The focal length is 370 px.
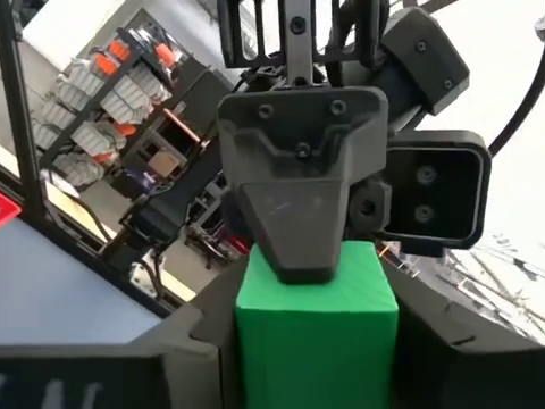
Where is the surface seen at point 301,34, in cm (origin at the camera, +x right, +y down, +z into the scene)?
(1.0, -6.1, 13.3)

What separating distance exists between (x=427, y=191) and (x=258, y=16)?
106 mm

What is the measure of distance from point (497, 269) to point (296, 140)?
429.2cm

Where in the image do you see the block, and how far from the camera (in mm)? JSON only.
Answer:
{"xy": [316, 300], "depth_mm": 71}

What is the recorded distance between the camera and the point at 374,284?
0.076 metres

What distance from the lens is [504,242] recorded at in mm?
3708

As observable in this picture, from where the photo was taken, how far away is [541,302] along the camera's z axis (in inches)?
133.68

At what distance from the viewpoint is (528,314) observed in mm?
3471

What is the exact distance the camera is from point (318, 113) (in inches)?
4.92

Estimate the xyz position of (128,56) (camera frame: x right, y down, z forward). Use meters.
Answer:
(-0.914, -0.941, 2.310)

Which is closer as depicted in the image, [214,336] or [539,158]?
[214,336]

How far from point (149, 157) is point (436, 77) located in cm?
361.9

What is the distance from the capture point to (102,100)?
2.401 metres

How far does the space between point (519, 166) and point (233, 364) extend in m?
3.892

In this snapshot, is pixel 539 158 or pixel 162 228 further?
pixel 539 158

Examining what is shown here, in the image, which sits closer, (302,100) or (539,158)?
(302,100)

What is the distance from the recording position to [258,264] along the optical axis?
0.272 feet

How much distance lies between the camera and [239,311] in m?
0.070
